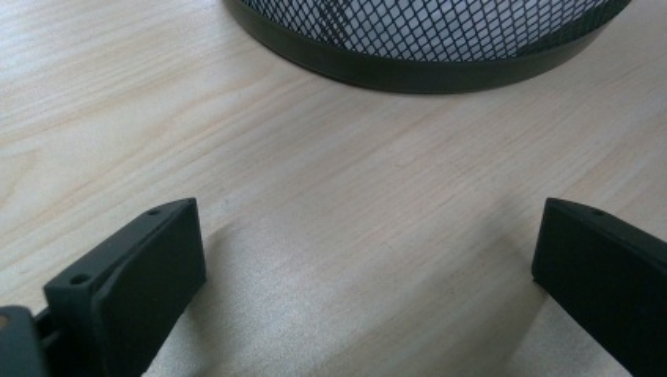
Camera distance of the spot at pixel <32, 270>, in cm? 10.1cm
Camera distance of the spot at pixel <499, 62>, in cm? 13.4cm
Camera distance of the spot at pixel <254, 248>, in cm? 11.0cm
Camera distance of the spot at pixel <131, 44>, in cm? 15.6cm
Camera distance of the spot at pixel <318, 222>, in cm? 11.5cm
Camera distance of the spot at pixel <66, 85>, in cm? 14.2cm
